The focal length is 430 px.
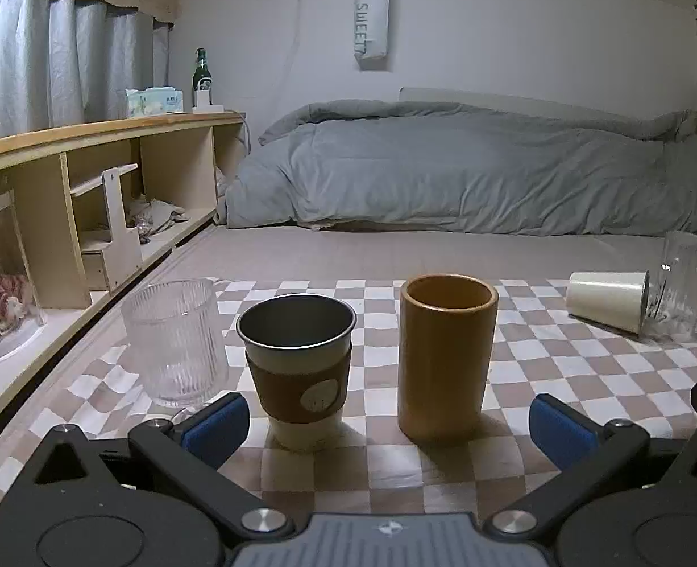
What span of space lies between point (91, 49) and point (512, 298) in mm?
1232

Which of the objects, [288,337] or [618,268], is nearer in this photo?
[288,337]

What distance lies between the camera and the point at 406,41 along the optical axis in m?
1.34

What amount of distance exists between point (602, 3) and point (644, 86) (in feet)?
1.29

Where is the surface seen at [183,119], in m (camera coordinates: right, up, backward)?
(-0.412, 0.401, -0.936)

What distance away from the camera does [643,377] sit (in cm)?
36.6

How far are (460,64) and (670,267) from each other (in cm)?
123.2

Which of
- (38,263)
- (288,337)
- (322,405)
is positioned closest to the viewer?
(322,405)

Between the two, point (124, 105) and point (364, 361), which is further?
point (124, 105)

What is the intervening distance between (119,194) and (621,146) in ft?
5.06

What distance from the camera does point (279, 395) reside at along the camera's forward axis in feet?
0.93

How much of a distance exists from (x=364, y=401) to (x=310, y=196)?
0.84 meters

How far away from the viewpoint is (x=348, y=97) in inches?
56.26

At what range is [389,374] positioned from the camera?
1.350ft

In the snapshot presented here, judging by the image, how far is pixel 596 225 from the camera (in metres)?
1.13

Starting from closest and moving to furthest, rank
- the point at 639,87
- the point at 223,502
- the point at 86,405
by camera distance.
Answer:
1. the point at 223,502
2. the point at 86,405
3. the point at 639,87

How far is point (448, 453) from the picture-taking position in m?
0.31

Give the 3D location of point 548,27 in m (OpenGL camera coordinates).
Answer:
(0.733, 0.992, -1.278)

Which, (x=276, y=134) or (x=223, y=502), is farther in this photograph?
(x=276, y=134)

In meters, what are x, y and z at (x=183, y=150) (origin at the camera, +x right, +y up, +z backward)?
(-0.501, 0.399, -1.169)

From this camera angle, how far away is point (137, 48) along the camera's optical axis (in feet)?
3.65

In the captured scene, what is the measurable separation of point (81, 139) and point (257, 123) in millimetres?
989

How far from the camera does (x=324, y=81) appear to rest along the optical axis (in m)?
1.41
